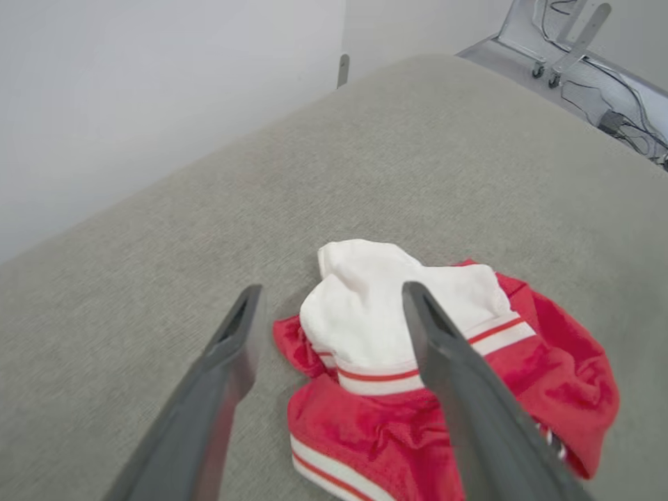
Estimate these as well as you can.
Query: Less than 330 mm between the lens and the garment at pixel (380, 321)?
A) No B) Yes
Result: B)
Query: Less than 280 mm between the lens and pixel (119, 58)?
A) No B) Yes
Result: A)
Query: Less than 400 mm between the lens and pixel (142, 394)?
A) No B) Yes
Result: B)
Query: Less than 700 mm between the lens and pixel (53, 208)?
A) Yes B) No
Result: A)
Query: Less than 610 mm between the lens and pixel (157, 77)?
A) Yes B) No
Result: A)
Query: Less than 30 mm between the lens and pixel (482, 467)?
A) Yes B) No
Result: B)
